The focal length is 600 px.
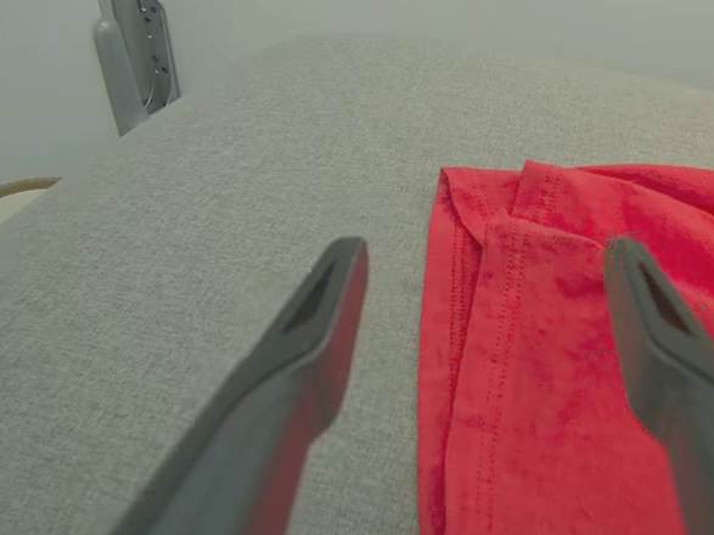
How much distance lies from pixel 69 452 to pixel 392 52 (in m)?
0.367

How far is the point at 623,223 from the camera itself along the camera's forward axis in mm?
258

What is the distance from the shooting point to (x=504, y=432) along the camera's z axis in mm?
209

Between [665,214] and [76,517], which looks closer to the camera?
[76,517]

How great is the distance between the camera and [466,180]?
0.294 metres

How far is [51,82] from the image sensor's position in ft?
2.450

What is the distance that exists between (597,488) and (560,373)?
0.041 metres

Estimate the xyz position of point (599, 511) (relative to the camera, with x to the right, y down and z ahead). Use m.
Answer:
(0.080, 0.081, 0.192)

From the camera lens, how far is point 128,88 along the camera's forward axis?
865 millimetres

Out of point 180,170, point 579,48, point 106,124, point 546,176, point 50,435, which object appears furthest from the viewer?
point 106,124

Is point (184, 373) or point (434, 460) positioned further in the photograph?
point (184, 373)

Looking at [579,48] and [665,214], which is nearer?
[665,214]

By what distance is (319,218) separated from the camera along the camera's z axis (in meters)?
0.298

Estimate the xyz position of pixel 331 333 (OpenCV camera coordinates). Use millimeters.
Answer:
(-3, 9, 86)

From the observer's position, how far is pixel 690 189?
0.265m

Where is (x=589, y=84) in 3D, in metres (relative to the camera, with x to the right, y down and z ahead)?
(0.179, -0.142, 0.431)

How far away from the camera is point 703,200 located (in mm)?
263

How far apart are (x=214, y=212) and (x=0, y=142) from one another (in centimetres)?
51.0

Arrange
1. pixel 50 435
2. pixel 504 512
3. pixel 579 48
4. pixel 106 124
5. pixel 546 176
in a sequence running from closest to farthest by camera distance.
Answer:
pixel 504 512 → pixel 50 435 → pixel 546 176 → pixel 579 48 → pixel 106 124

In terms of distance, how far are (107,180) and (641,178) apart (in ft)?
0.923

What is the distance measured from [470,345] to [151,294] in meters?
0.135

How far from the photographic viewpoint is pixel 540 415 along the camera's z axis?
0.690 feet
